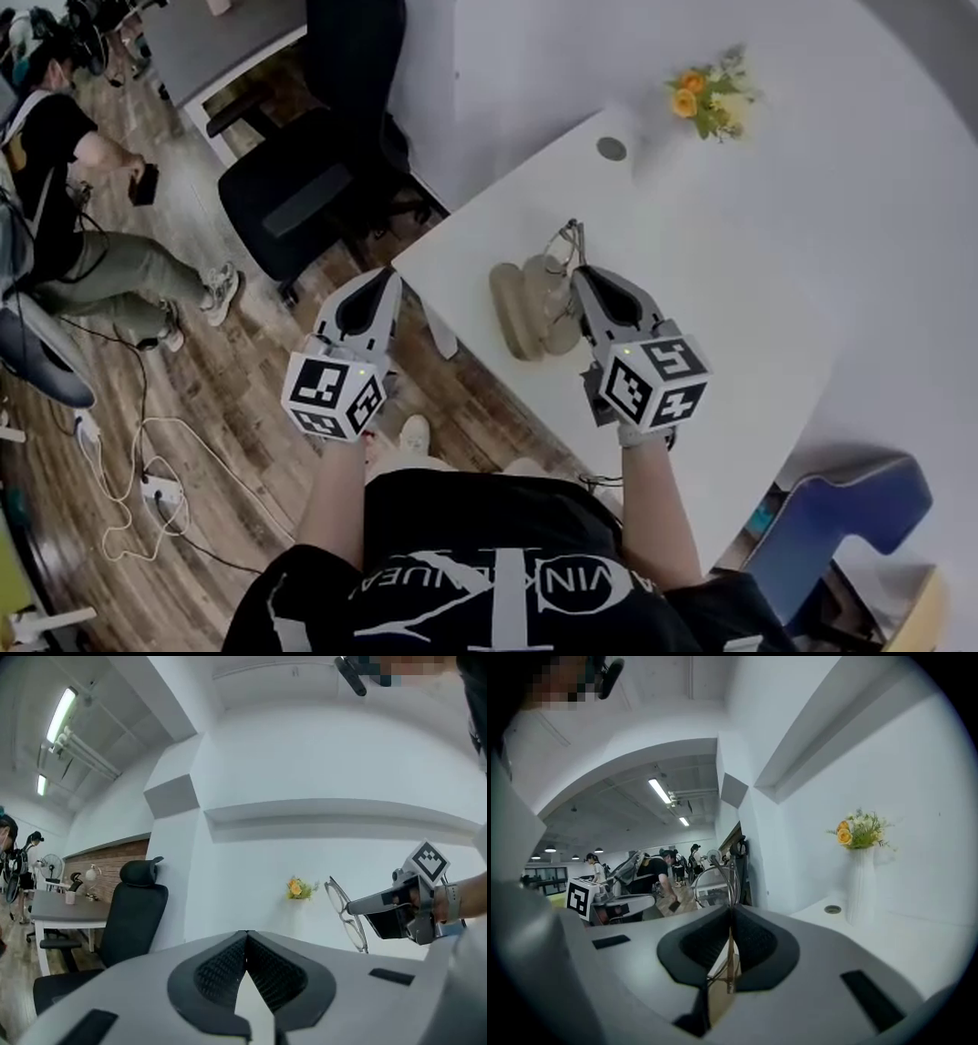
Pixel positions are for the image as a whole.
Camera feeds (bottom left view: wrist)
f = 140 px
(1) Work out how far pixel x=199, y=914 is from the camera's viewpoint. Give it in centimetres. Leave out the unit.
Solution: 70.0
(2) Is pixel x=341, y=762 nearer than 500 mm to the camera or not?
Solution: No.
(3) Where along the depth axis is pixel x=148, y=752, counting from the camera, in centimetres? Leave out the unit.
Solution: 174.4
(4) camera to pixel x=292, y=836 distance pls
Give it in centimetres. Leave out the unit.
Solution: 78.4
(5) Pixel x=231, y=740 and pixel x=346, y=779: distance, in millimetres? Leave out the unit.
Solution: 958
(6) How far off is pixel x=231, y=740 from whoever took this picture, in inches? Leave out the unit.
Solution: 40.3
